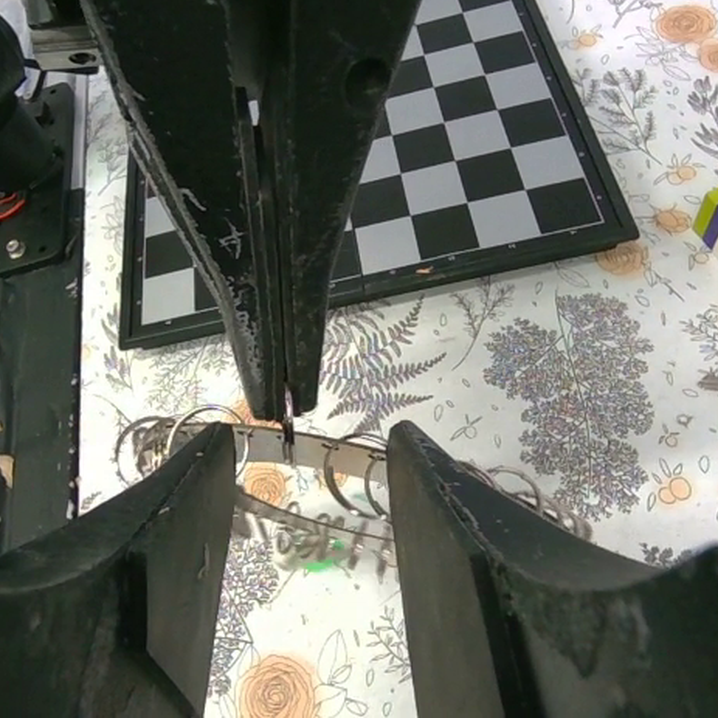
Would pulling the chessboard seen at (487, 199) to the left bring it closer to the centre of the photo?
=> yes
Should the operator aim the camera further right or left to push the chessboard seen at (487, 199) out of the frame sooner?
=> left
